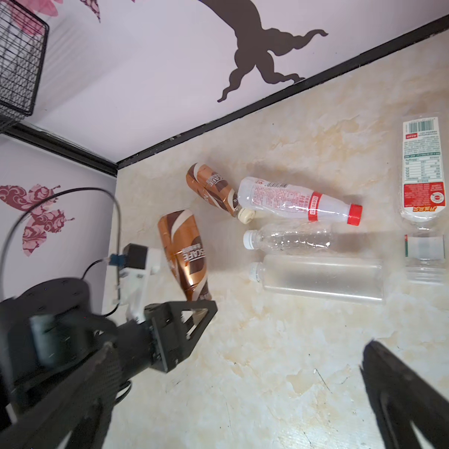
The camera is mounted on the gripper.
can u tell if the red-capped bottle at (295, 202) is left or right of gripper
right
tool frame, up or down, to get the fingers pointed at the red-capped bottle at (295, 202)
down
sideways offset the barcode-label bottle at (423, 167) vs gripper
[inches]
9.1 in right
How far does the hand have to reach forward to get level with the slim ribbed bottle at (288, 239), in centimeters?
30.5 cm
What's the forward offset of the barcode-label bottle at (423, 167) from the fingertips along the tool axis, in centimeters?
23.9 cm
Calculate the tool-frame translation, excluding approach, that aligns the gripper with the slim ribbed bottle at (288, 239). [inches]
3.4 in right, then 5.7 in down
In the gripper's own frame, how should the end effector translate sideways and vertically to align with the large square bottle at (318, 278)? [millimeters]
124 mm right, then 168 mm down
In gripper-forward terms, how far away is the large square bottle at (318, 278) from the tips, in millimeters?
239 mm
